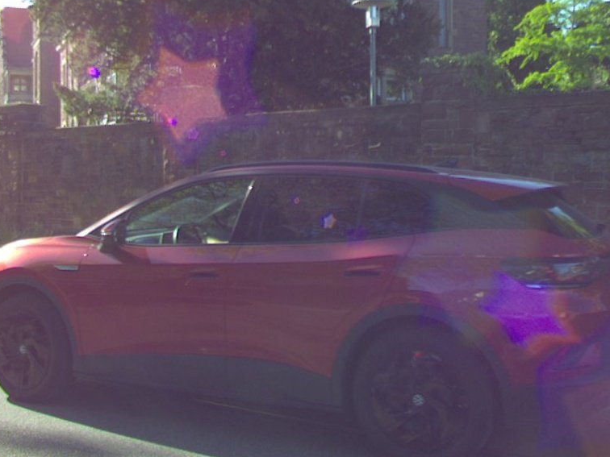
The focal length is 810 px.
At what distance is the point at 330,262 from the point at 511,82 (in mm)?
7149

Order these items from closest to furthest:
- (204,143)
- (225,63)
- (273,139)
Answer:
1. (273,139)
2. (204,143)
3. (225,63)

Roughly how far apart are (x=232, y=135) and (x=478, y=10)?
2832 cm

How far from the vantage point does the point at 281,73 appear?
18.8 m

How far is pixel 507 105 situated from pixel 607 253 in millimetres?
6529

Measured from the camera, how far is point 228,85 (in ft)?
64.6

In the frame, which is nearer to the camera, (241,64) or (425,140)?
(425,140)

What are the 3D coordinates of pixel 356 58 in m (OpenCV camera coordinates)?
(1.33, -4.30, 20.77)

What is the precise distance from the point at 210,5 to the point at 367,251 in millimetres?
14282

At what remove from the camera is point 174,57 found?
20159 mm

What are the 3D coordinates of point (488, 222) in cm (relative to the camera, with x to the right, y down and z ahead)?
(93, -4, 420)

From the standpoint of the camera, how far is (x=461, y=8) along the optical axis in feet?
123

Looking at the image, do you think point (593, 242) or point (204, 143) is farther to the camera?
point (204, 143)

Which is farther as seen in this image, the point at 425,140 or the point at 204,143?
the point at 204,143

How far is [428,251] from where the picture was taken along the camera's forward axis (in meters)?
4.27

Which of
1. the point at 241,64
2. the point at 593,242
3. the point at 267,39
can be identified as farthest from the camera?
the point at 267,39

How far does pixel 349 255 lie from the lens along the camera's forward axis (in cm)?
445

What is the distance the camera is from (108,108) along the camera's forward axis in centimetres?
2209

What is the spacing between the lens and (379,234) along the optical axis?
445 cm

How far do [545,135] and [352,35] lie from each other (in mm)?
8880

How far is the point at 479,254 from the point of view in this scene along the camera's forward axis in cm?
416

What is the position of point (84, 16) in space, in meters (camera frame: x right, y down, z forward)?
(-5.40, -5.05, 19.08)

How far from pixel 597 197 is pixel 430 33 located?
52.8 feet
